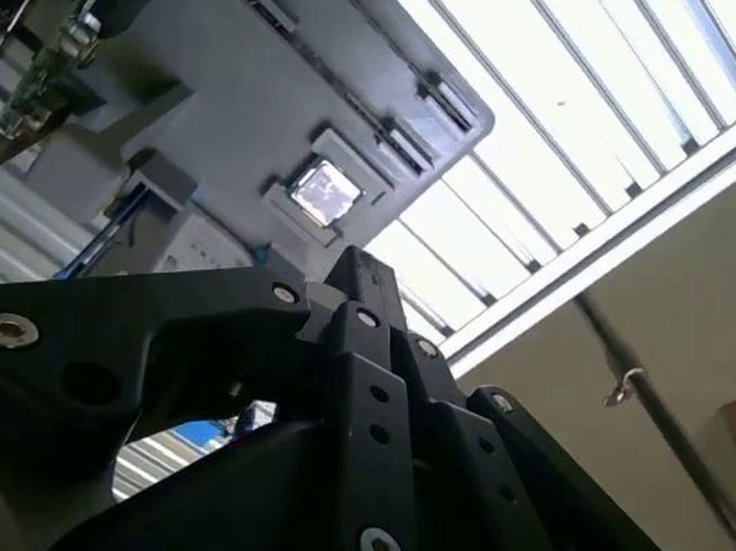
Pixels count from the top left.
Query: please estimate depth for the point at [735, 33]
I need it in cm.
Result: 33 centimetres.
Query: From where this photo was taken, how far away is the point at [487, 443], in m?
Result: 0.09 metres.
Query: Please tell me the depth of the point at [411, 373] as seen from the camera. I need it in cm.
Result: 11 centimetres.
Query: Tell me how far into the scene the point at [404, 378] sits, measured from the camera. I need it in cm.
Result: 11 centimetres.
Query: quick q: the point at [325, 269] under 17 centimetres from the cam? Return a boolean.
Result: False
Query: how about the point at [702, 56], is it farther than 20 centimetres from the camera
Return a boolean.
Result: True
